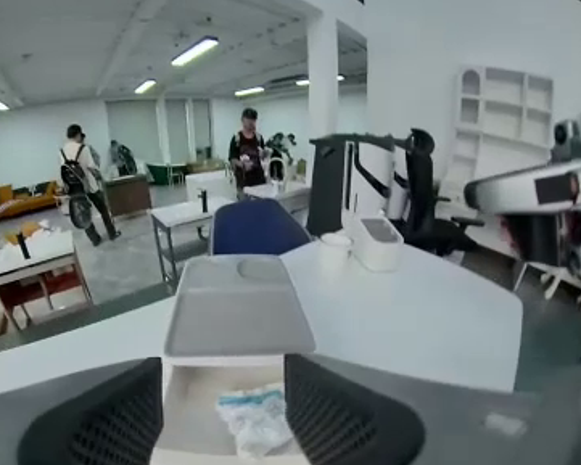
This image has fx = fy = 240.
[request] How far off is the spot at pixel (110, 76) from whoever took this picture? No need to be exact.
[reply] ~3.0 m
[request] Based on this photo, what's the distance between the spot at pixel (94, 98) and the spot at pixel (110, 76)? No need to be exact.
[reply] ~1.6 m
[request] Calculate the distance from the spot at pixel (266, 116) to the spot at pixel (163, 332). No need to be exact.
[reply] ~6.2 m
[request] Of the spot at pixel (266, 116) and the spot at pixel (163, 332), which lies nearer to the camera?
[reply] the spot at pixel (163, 332)
[request] How much distance separates the camera from the spot at pixel (111, 116)? No need to be exact.
[reply] ~4.2 m
[request] Is the spot at pixel (135, 296) nearer the camera than the spot at pixel (94, 98) is? (Y/N)
[reply] Y
